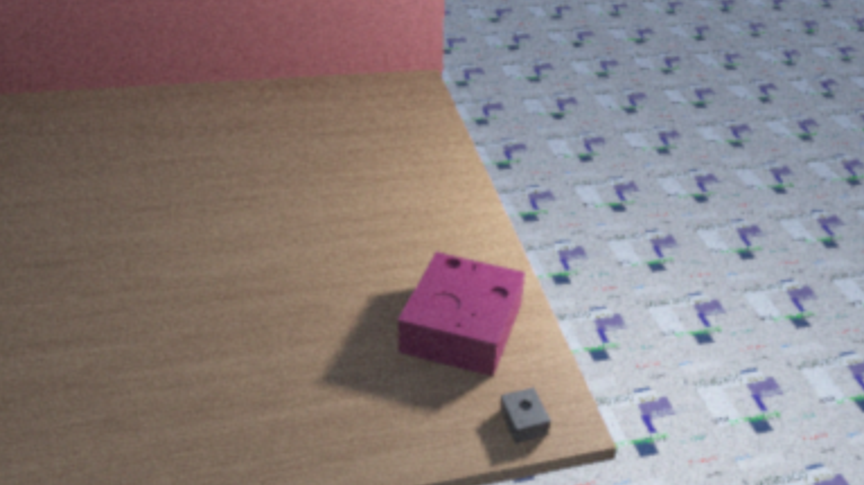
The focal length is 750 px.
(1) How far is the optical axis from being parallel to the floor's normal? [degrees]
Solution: 52 deg
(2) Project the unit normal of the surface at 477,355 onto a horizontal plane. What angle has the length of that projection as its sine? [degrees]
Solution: 90 deg
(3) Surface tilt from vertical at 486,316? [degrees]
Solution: 90 deg
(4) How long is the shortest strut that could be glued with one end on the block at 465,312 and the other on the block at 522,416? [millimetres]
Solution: 60 mm
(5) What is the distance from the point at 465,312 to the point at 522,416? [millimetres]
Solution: 186 mm
